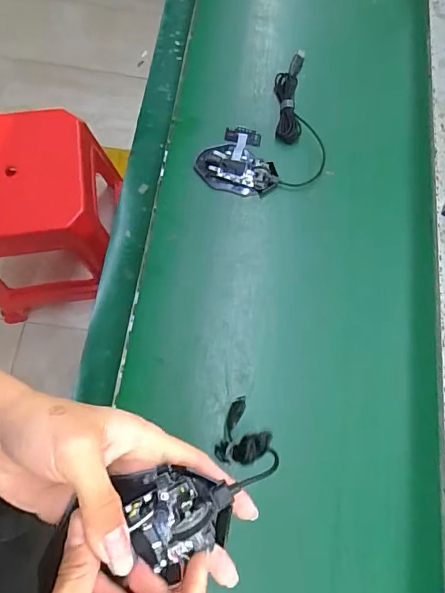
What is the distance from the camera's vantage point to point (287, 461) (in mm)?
566

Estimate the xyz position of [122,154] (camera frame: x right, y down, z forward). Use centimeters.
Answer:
(-32.1, -46.0, 144.6)

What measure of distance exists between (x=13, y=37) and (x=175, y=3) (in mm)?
1029

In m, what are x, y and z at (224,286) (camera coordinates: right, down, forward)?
(0.002, -0.015, 0.610)

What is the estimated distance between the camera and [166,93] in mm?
670

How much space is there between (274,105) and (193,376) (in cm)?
41.1

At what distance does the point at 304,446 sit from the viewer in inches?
22.41

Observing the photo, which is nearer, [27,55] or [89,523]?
[89,523]

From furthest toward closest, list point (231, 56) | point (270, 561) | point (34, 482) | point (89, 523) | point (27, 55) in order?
point (27, 55), point (231, 56), point (270, 561), point (34, 482), point (89, 523)

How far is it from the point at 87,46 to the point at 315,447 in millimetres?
1419

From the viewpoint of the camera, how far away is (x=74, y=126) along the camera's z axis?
0.957 m

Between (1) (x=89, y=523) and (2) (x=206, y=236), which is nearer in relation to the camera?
(1) (x=89, y=523)

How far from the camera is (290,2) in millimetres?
701

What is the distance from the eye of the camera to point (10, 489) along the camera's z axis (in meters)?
0.293

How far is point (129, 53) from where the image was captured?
4.673 ft

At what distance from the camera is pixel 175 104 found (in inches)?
26.33

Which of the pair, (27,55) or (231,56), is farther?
(27,55)

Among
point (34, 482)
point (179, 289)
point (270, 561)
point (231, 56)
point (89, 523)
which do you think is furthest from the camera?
point (231, 56)

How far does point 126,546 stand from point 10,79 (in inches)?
61.55

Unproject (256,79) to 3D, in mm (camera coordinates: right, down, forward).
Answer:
(53, -334, 674)

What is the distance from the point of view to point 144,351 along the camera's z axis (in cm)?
59.5

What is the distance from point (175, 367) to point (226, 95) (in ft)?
1.331

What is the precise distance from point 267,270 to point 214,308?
8.5cm
